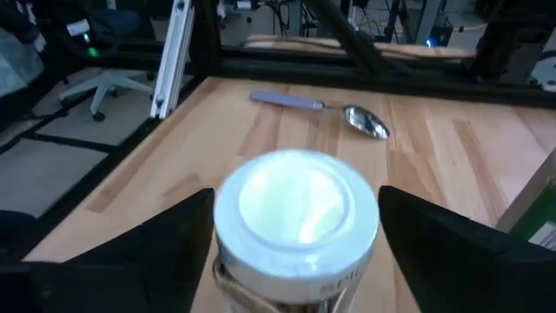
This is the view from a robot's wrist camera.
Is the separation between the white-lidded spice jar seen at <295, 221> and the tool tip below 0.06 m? Yep
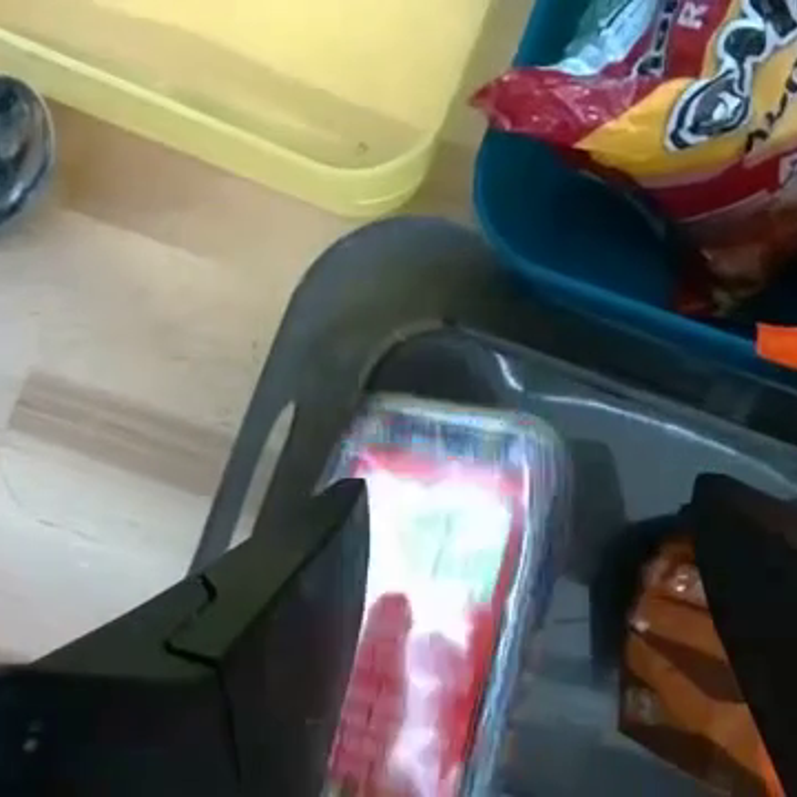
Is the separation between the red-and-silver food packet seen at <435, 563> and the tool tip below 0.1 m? Yep
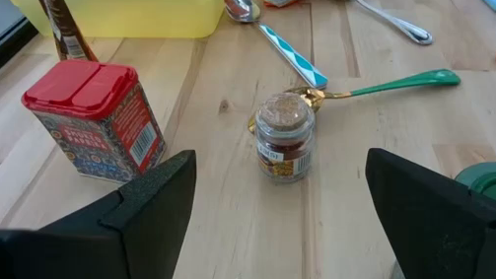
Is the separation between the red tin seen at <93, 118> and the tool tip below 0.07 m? Nope
